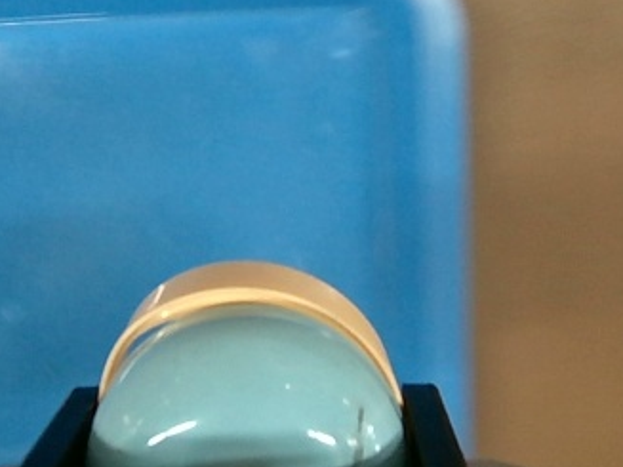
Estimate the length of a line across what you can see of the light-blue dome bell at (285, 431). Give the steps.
Real size ≈ 5.6 cm
Edges: (92, 431), (402, 431)
Size in pixels = 402 - 92 = 310 px
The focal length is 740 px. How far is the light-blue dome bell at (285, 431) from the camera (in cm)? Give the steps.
Distance from the camera = focal length · real size / size in pixels = 740 · 5.6 / 310 = 13.4 cm
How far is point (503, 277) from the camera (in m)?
0.290
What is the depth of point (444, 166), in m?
0.248
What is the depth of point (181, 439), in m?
0.125
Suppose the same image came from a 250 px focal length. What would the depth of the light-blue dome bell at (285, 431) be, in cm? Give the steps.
Distance from the camera = focal length · real size / size in pixels = 250 · 5.6 / 310 = 4.5 cm
